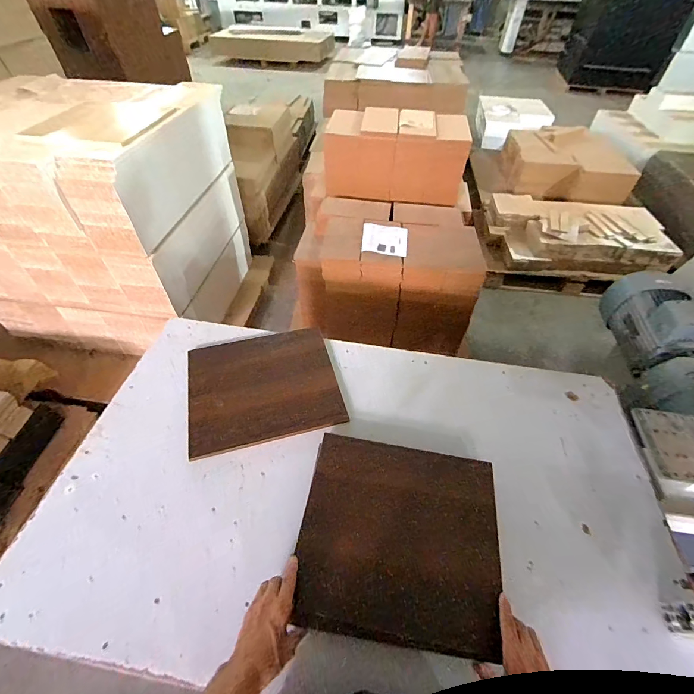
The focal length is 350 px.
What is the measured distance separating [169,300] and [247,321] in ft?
2.558

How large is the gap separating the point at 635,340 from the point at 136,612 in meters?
1.407

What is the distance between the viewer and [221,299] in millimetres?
2002

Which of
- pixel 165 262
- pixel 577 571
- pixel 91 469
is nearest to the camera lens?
pixel 577 571

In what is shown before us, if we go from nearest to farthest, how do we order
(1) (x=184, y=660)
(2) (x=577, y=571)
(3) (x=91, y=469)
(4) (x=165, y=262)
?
(1) (x=184, y=660), (2) (x=577, y=571), (3) (x=91, y=469), (4) (x=165, y=262)

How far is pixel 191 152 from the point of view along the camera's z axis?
1.582m

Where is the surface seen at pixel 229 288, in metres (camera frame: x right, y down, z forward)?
(-0.724, -0.361, 2.133)

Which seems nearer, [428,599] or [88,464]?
[428,599]

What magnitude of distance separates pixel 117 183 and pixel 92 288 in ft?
2.072

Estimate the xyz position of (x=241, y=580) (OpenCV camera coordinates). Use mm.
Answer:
(-189, 416, 618)

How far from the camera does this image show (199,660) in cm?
55.0

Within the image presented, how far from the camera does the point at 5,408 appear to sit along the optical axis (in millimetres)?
1358

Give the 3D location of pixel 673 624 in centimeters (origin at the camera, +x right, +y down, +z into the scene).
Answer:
(52.9, 44.9, 56.1)

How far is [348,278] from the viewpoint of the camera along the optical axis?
4.938 ft

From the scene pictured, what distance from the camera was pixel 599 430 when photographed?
0.795 m

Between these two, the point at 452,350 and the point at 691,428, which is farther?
the point at 452,350

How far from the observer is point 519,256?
2.497 m

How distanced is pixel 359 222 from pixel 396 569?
4.483 feet

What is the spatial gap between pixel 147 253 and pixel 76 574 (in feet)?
3.635

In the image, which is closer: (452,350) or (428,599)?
(428,599)

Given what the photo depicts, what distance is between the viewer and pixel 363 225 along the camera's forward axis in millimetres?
1594

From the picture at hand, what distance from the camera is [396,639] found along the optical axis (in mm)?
536

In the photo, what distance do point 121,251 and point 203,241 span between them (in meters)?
0.462
